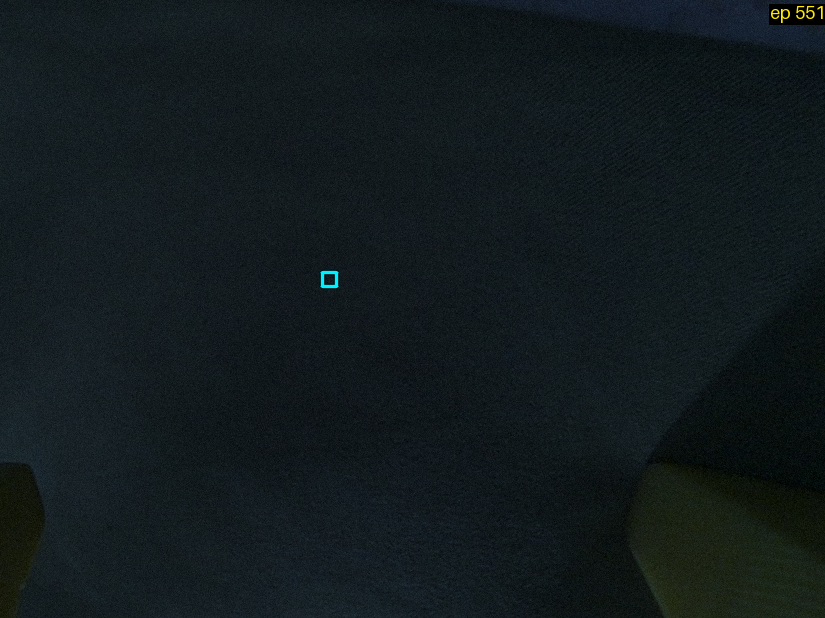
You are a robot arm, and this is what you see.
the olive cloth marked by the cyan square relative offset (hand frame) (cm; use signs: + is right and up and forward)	-0.2, +2.0, +3.2
